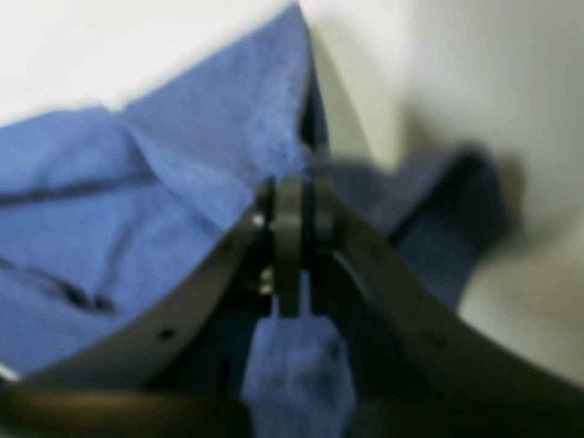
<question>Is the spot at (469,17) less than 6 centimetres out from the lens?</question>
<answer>no</answer>
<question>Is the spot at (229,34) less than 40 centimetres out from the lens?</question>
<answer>yes</answer>
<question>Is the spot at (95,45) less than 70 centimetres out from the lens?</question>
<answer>yes</answer>
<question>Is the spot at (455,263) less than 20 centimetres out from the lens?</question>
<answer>yes</answer>
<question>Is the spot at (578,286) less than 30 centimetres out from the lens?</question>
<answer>yes</answer>
